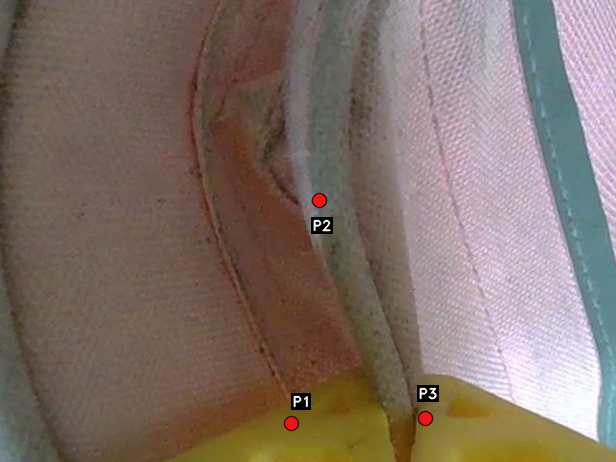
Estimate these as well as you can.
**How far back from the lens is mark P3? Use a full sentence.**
The image puts mark P3 at a depth of 3.1 inches.

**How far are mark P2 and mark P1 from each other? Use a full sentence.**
The segment joining mark P2 and mark P1 has a length of 1.0 inches.

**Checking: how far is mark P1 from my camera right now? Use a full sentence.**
The depth of mark P1 is 3.1 inches.

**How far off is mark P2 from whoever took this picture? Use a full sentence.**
The camera sees mark P2 at a depth of 2.9 inches.

